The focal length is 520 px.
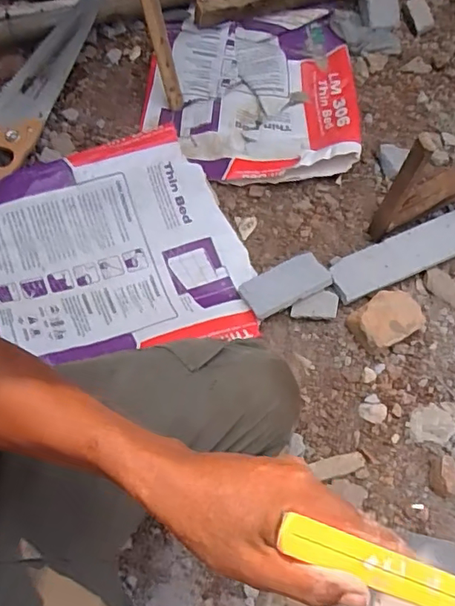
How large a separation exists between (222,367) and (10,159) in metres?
0.623

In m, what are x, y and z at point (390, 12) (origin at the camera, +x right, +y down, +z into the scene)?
(0.349, -0.626, 1.101)

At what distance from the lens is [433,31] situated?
1.112m

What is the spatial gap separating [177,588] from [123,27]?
1.040 meters

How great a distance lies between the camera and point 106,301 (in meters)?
0.839

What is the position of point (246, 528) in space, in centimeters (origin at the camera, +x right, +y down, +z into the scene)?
(1.1, 12.6, 29.5)

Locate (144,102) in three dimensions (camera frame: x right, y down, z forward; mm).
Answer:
(-166, -400, 1015)

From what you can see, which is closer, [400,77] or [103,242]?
[103,242]

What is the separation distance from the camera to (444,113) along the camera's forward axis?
105.8 centimetres

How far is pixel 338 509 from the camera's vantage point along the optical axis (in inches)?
12.04

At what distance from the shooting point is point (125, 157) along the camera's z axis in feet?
2.926

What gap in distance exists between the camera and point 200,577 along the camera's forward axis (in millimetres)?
759

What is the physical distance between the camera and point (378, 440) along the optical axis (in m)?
0.839

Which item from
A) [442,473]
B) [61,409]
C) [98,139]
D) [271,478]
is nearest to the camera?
[271,478]

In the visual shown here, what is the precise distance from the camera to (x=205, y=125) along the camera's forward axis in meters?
0.996

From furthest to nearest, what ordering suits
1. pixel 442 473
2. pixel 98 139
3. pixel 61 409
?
pixel 98 139 > pixel 442 473 > pixel 61 409

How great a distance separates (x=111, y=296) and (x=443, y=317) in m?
0.564

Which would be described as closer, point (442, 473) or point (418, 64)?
point (442, 473)

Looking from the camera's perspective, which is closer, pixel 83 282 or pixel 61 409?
pixel 61 409

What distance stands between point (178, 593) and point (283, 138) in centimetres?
79.6

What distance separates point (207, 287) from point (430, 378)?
400 millimetres

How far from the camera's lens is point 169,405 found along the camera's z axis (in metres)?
0.533

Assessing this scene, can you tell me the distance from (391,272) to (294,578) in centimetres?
68.9
